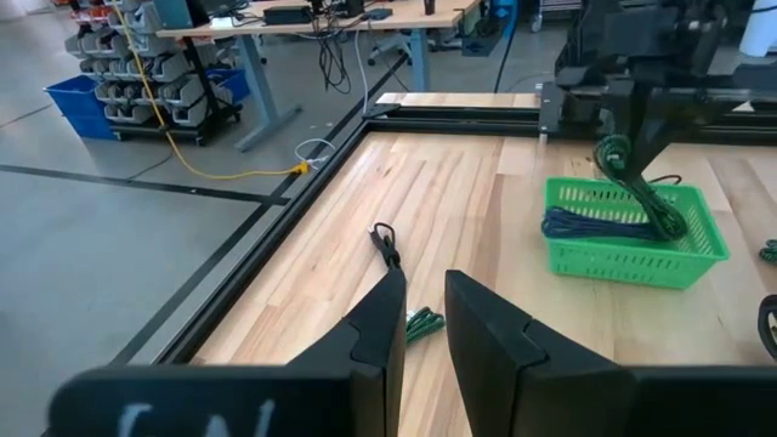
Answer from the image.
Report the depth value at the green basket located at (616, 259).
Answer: 376 mm
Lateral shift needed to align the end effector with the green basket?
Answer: Right: 205 mm
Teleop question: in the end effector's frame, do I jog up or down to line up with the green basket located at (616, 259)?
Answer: Down
